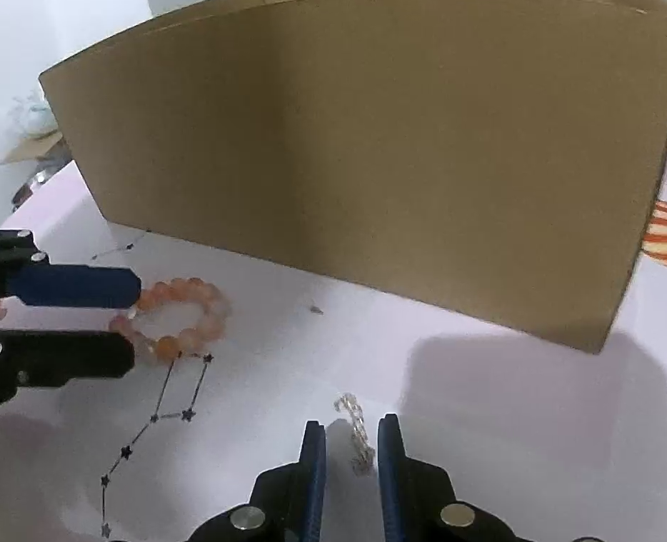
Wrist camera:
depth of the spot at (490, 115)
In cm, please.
Roughly 10.5 centimetres

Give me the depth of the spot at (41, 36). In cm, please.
Roughly 116.8 centimetres

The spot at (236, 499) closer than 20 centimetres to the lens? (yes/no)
Yes

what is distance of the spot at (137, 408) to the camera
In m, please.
Roughly 0.154 metres

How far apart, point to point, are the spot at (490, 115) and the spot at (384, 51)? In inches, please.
Roughly 1.3 inches

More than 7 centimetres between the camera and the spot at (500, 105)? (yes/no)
Yes

